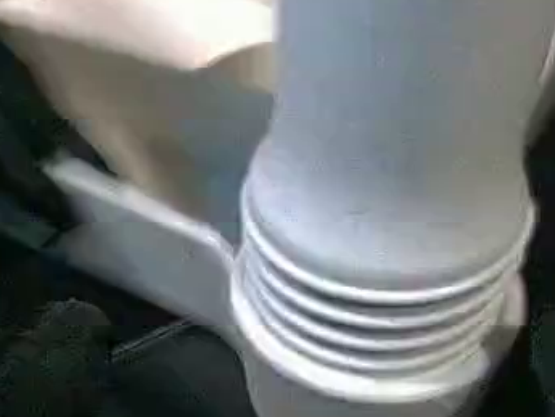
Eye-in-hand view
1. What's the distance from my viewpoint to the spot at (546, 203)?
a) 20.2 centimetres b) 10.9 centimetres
a)
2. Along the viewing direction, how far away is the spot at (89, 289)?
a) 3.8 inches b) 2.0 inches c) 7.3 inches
c)
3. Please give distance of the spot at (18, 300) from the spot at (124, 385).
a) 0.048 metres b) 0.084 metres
a)
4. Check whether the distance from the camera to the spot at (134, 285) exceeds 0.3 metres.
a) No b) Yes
a)
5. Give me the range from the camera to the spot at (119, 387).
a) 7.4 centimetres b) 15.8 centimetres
b)
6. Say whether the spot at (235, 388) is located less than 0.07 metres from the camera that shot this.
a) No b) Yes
a)
